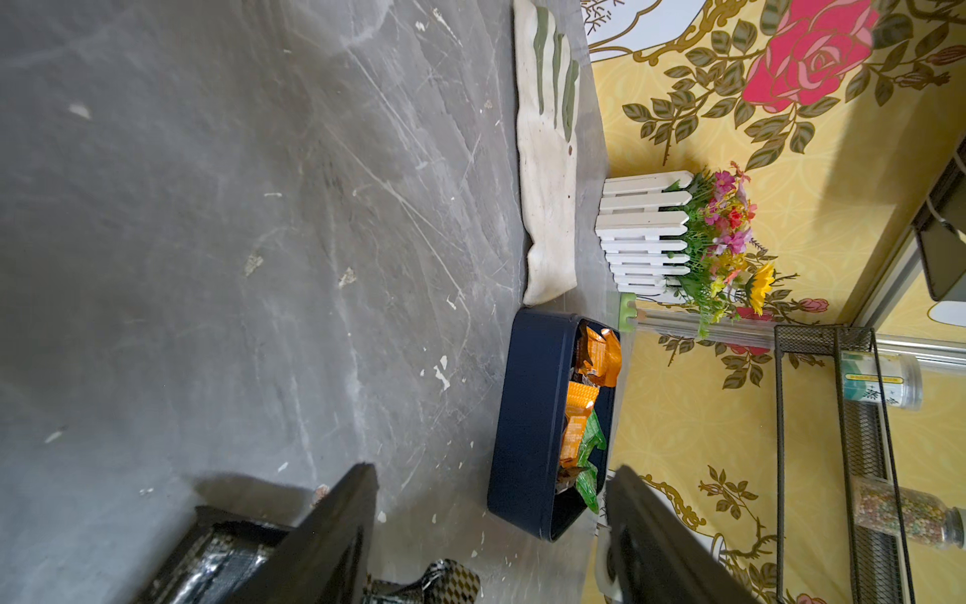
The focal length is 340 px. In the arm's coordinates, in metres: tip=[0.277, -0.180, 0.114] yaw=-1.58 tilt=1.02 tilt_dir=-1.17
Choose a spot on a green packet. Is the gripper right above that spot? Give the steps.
Green packet: at (595, 441)
Going straight down, the gripper lands at: (290, 393)
Error right in the picture ≈ 0.288 m
Error up in the picture ≈ -0.139 m
Picture right, in the arm's axes = (cos(yaw), sin(yaw)) = (cos(-1.58), sin(-1.58)) = (-0.009, -1.000)
Picture up, in the arm's axes = (-sin(yaw), cos(yaw)) = (1.000, -0.009)
Move = error right · picture right + error up · picture up = 0.288 · (-0.009, -1.000) + (-0.139) · (1.000, -0.009) = (-0.142, -0.287) m
New position = tip + move = (0.277, -0.180) + (-0.142, -0.287) = (0.135, -0.467) m
Distance to move = √((-0.142)² + (-0.287)²) = 0.320 m
Lined up (within 0.02 m)? 0.320 ≥ 0.02, so no
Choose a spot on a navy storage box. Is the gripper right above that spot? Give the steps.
Navy storage box: at (521, 500)
Going straight down, the gripper lands at: (290, 393)
Error right in the picture ≈ 0.161 m
Error up in the picture ≈ -0.137 m
Picture right, in the arm's axes = (cos(yaw), sin(yaw)) = (cos(-1.58), sin(-1.58)) = (-0.009, -1.000)
Picture up, in the arm's axes = (-sin(yaw), cos(yaw)) = (1.000, -0.009)
Move = error right · picture right + error up · picture up = 0.161 · (-0.009, -1.000) + (-0.137) · (1.000, -0.009) = (-0.138, -0.160) m
New position = tip + move = (0.277, -0.180) + (-0.138, -0.160) = (0.139, -0.340) m
Distance to move = √((-0.138)² + (-0.160)²) = 0.211 m
Lined up (within 0.02 m)? 0.211 ≥ 0.02, so no
